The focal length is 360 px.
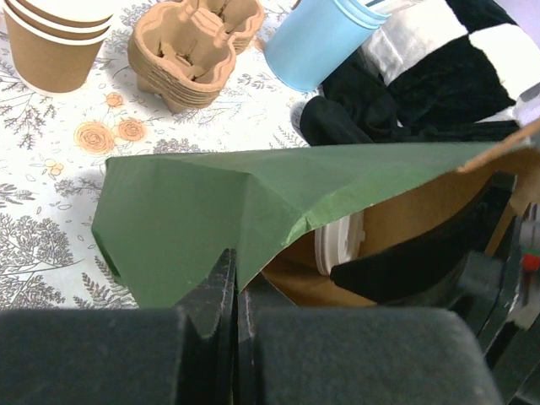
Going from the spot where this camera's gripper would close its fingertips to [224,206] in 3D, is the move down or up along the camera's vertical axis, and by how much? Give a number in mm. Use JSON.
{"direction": "up", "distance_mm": 19}

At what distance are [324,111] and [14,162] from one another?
38.4 centimetres

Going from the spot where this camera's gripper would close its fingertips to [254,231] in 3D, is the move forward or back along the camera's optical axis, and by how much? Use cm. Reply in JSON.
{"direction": "back", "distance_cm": 3.1}

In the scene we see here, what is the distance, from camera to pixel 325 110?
20.55 inches

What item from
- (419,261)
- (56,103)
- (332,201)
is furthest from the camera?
(56,103)

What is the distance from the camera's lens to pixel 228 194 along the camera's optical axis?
0.136 meters

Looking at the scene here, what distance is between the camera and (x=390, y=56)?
2.044 ft

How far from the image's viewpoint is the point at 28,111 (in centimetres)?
32.8

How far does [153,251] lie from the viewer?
185 mm

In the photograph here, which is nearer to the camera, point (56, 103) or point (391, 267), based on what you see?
point (391, 267)

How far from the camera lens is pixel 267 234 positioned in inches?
4.41

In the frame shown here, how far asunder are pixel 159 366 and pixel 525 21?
98.1 cm

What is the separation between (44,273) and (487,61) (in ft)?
2.072

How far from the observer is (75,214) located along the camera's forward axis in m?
0.317

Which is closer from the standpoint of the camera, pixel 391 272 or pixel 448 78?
pixel 391 272

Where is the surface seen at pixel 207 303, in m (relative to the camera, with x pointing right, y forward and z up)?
(-0.015, 0.086, -0.024)

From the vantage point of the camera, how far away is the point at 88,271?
1.000 feet

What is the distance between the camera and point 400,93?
1.990 feet

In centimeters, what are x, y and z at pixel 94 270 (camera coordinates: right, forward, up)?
(-15.5, 30.7, -6.0)

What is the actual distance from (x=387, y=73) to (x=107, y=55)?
1.473 feet

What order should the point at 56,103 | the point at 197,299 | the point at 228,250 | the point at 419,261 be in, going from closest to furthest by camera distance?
the point at 197,299 → the point at 228,250 → the point at 419,261 → the point at 56,103

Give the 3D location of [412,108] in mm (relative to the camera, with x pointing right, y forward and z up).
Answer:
(223, 590, 149)

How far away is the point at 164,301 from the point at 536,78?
629mm

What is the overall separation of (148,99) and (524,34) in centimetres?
59.4

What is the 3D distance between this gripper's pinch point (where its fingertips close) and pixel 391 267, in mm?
115

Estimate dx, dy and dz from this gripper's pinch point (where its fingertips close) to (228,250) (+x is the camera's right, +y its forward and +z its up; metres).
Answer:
(-0.003, -0.010, 0.002)

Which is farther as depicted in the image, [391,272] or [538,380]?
[391,272]
